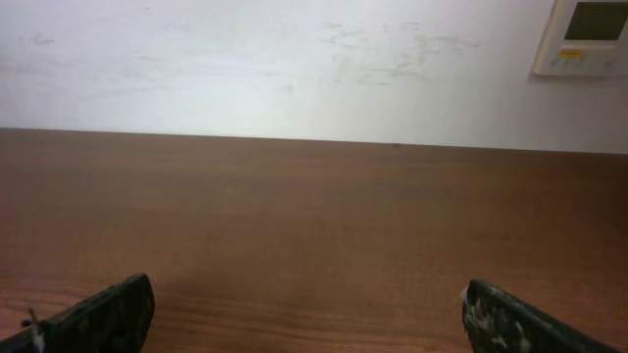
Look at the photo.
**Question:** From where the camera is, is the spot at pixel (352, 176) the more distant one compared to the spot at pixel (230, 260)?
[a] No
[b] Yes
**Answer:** b

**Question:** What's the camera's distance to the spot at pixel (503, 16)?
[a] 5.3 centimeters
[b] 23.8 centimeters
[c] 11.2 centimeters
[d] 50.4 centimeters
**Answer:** d

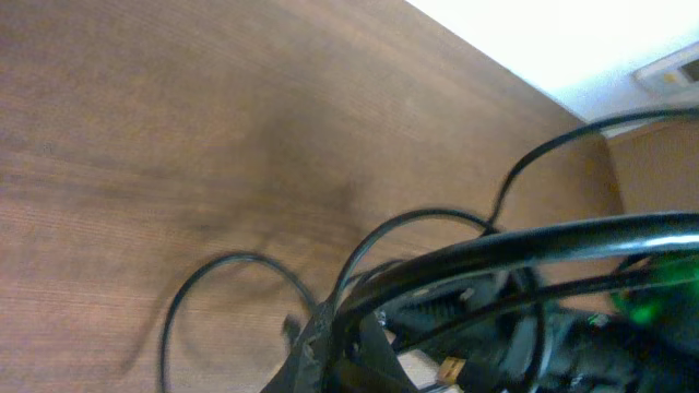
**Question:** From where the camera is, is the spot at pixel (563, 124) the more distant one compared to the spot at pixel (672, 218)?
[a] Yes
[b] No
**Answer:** a

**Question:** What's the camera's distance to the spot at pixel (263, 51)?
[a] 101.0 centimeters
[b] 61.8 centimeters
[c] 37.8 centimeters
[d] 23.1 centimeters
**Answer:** c

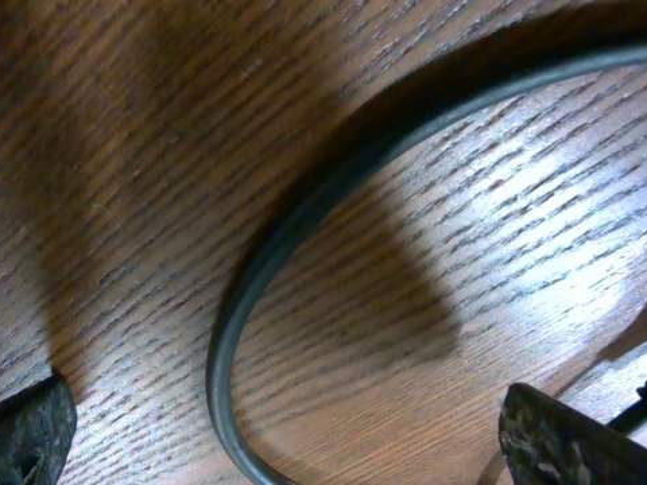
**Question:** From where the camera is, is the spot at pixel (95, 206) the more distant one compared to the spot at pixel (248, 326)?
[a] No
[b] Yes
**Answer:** a

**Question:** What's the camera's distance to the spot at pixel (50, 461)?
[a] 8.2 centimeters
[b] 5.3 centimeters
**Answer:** a

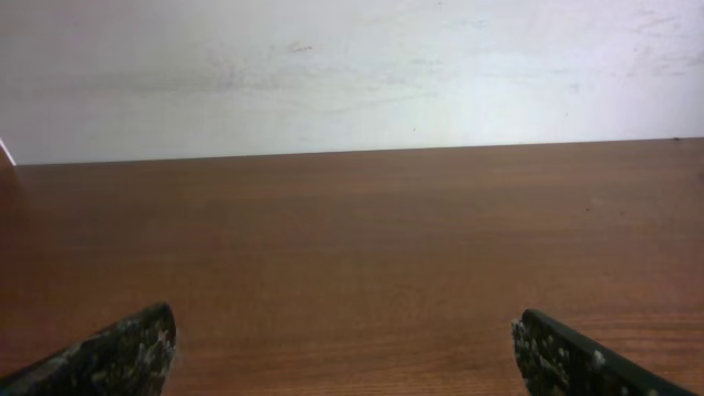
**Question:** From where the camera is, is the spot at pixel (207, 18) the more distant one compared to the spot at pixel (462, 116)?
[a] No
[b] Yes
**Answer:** a

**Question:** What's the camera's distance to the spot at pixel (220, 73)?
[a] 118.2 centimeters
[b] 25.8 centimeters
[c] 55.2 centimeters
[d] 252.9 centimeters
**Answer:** c

